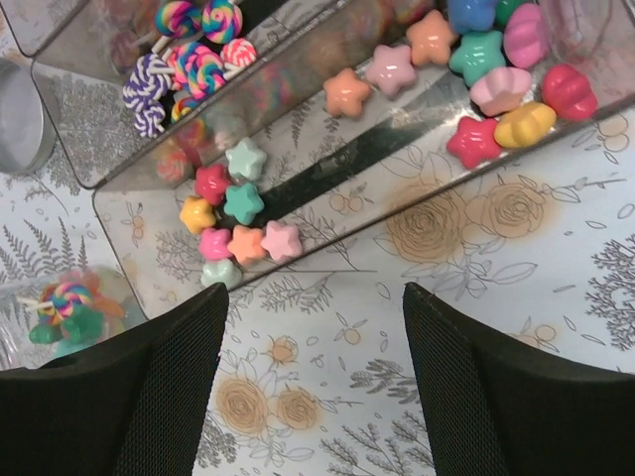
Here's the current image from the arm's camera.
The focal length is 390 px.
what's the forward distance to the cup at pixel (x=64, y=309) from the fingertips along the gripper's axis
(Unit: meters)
0.043 meters
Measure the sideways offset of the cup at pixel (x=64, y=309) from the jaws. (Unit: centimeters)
16.0 centimeters to the left
